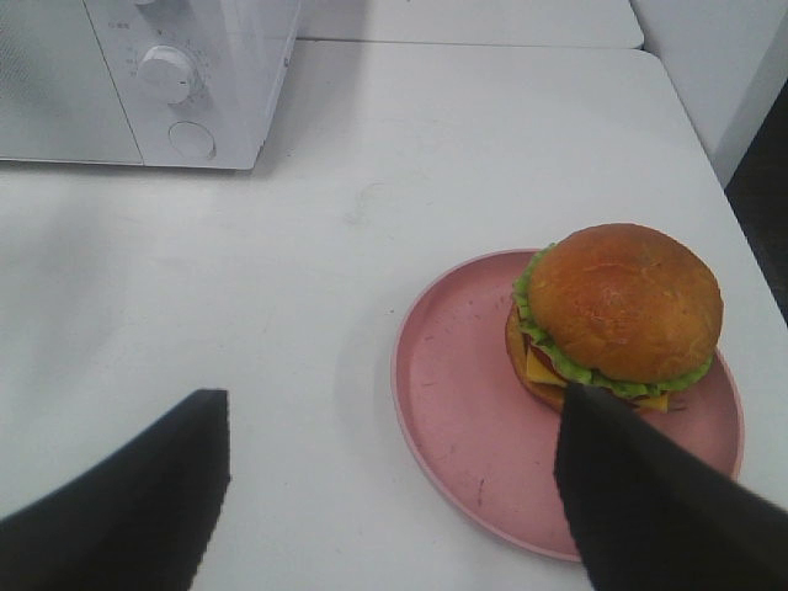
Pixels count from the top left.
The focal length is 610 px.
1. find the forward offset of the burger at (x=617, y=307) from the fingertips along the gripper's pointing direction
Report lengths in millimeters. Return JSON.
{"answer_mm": 197}
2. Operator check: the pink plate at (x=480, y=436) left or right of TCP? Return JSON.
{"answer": "right"}
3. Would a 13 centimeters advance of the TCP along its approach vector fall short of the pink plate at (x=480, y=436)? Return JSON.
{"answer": true}
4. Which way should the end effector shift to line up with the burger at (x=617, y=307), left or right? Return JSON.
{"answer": "right"}
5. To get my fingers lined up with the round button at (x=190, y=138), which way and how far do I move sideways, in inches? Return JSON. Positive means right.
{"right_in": -6.1}
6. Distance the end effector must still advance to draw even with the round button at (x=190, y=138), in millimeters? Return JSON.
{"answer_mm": 407}
